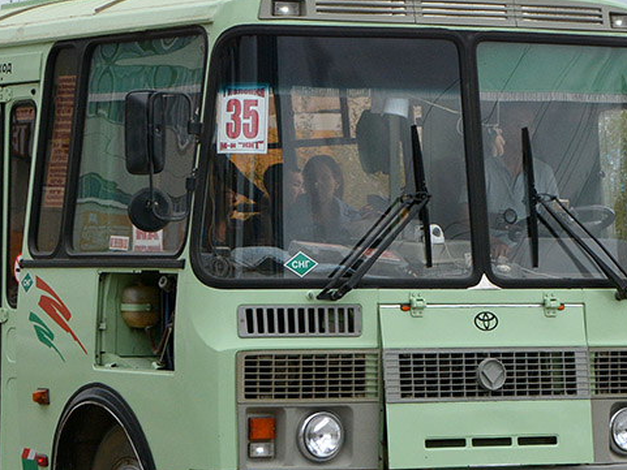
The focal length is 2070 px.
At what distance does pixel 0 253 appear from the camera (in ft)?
33.7

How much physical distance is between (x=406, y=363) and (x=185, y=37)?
174cm

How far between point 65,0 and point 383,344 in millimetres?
3345

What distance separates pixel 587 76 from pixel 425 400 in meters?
1.79

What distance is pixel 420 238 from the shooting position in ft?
29.4

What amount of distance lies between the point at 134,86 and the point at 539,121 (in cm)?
184

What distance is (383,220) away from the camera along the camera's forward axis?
8.88m

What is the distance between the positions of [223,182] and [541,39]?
5.62 feet

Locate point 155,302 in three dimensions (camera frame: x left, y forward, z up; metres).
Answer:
(0.70, 9.16, -0.30)

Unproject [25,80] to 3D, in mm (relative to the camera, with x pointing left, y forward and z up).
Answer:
(1423, 10182, 766)

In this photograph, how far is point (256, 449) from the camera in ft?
28.0

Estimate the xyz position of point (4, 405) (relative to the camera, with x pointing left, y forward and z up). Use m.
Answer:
(1.52, 10.15, -0.84)

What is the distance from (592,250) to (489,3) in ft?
3.95

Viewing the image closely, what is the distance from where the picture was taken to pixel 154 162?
872 centimetres

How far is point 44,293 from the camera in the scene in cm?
982

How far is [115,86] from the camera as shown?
960 centimetres

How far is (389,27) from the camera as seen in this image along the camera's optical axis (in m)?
9.07

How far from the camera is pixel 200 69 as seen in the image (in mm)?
8969
